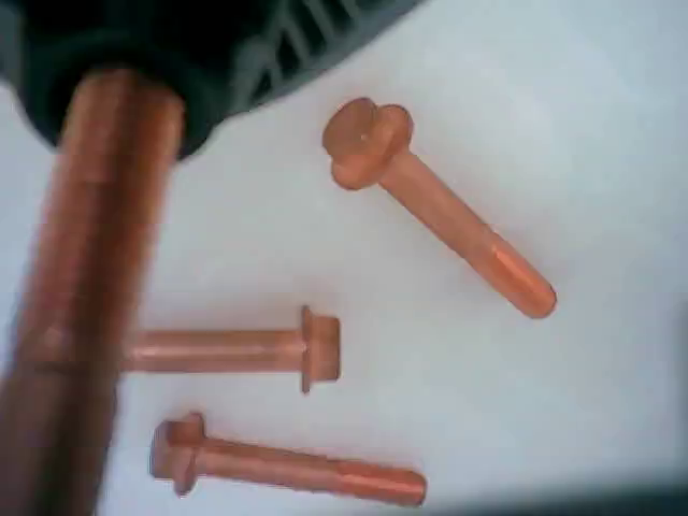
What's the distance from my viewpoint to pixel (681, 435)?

19.2cm

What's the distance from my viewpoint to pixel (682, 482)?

18.2cm

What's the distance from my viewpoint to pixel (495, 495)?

18.2cm

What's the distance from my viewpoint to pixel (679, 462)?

18.6cm

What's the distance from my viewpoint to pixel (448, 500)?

18.1cm

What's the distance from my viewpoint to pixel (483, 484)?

18.4cm

